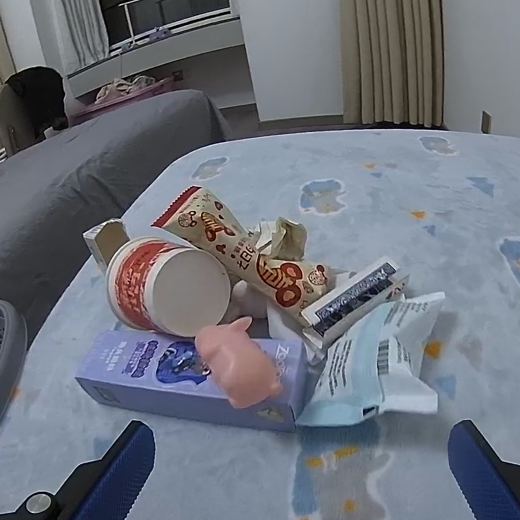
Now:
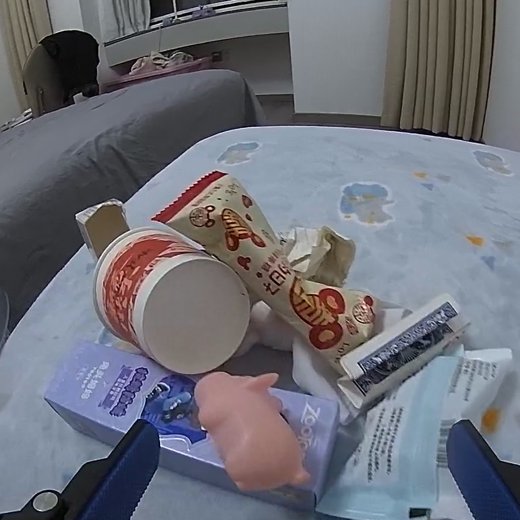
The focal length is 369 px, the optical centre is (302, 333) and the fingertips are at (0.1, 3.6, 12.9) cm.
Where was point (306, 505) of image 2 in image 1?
[288, 422]
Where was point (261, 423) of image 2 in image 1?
[242, 349]
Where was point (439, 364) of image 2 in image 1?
[381, 307]
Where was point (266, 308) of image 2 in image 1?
[243, 285]
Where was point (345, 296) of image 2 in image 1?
[302, 267]
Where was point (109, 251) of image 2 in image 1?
[116, 257]
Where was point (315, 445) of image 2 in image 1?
[287, 372]
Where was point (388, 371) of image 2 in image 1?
[340, 317]
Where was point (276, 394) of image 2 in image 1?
[255, 341]
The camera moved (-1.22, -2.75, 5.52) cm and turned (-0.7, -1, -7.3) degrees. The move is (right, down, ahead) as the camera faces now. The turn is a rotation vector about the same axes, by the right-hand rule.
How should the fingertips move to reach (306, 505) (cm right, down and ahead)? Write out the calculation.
Same point in image 1: (288, 422)
Lens distortion: too large to triangulate
Estimated depth ≈ 14.6 cm
Right of the camera ≈ 0.2 cm
Down from the camera ≈ 7.4 cm
Offset = (right, down, depth) − fingertips = (0.2, 7.4, 14.6) − (0.1, 3.6, 12.9) = (0.1, 3.8, 1.7) cm
Between the fingers? no
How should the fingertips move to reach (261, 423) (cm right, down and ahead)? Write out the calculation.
Same point in image 1: (242, 349)
Lens distortion: small
With the camera's turn undone = (242, 349) rotated by (0.7, 1, 7.3) degrees = (247, 337)
Disparity in y = 337 − 423 = -86 px
Pixels from centre = 337 − 333 = 4 px
Depth = (focal length × move down − pixels from centre × move ahead) ÷ disparity = (369 × (-2.75) − 4 × 5.52) ÷ (-86) = (-1014.75 − 22.08) ÷ (-86) = -1036.83 ÷ (-86) = 12.1 cm
Right of the camera = (x − centre x) × depth ÷ focal length = (261 − 302) × 12.1 ÷ 369 = -1.3 cm
Down from the camera = (y − centre y) × depth ÷ focal length = (423 − 333) × 12.1 ÷ 369 = 3.0 cm
Offset = (right, down, depth) − fingertips = (-1.3, 3.0, 12.1) − (0.1, 3.6, 12.9) = (-1.4, -0.6, -0.8) cm
Between the fingers? yes
